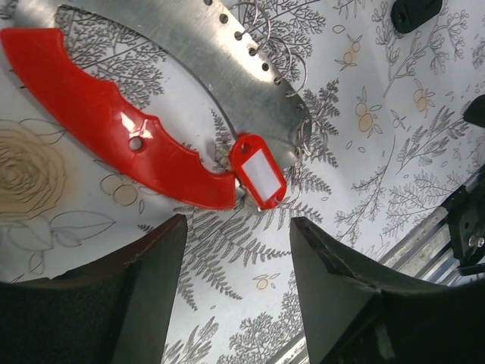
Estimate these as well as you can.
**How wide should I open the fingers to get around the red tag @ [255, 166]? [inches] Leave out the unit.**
0.9

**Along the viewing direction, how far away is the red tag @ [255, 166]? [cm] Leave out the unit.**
15.6

